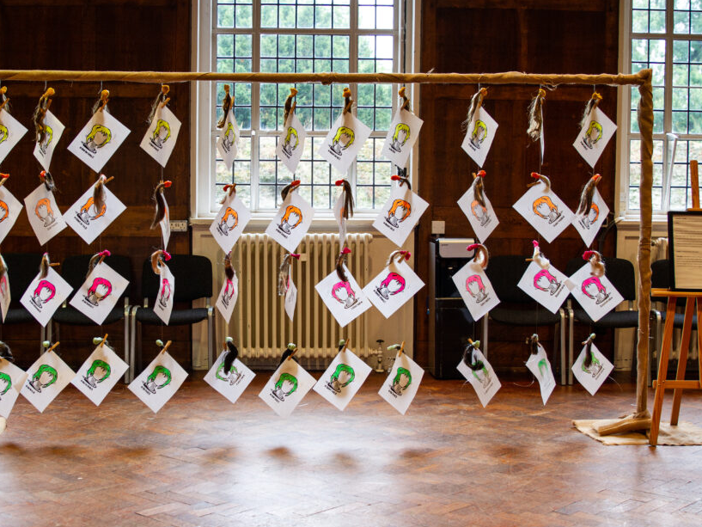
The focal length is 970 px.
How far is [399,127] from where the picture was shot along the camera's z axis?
466cm

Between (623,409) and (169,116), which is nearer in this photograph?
(169,116)

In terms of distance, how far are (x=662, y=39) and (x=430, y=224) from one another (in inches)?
90.8

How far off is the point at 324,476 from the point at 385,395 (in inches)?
27.2

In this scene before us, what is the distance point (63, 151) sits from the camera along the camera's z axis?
6.76 metres

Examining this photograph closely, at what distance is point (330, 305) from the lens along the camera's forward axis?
4689 millimetres

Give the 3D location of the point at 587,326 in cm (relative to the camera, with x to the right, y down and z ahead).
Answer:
(165, 44, 686)

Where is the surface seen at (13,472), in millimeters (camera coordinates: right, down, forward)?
(-1503, 931, 4232)

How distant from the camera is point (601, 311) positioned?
4.89 metres

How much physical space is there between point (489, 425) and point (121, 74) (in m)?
2.70

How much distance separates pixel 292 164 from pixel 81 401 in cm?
226

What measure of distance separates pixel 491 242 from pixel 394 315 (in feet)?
2.89

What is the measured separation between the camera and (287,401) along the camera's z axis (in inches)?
192

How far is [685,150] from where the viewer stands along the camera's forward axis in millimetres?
7485

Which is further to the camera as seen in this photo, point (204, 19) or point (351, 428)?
point (204, 19)

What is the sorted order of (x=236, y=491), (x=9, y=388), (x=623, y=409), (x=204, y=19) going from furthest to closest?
(x=204, y=19) → (x=623, y=409) → (x=9, y=388) → (x=236, y=491)

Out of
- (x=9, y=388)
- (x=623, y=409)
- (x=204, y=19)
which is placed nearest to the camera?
(x=9, y=388)

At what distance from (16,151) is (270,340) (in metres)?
2.24

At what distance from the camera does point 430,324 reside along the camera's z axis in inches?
273

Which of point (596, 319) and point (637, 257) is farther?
point (637, 257)

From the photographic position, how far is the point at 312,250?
685 centimetres

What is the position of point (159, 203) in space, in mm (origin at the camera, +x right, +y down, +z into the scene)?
(-931, -292, 4645)

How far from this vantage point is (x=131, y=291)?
6.76 m
